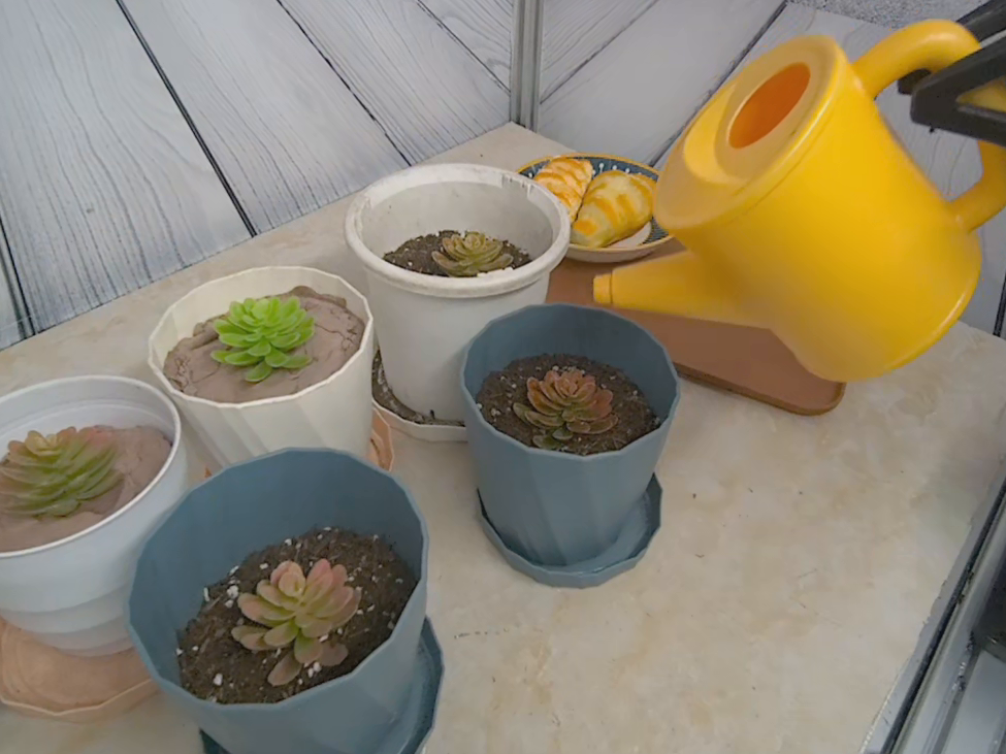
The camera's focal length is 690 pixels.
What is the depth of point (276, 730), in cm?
29.9
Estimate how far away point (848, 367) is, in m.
0.321
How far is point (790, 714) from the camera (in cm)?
41.5
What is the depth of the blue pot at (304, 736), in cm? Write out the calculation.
Physical span ≈ 14.4 cm
Opposite edges: (170, 513), (411, 687)
Span in the image = √((411 − 170)² + (687 − 513)²) = 297 px
Distance = focal length × physical span / span in the image = 690 × 14.4 / 297 = 33.5 cm
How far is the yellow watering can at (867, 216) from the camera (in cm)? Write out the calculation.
Physical span ≈ 13.8 cm
Opposite edges: (697, 115), (977, 282)
Span in the image = √((977 − 697)² + (282 − 115)²) = 326 px
Distance = focal length × physical span / span in the image = 690 × 13.8 / 326 = 29.2 cm
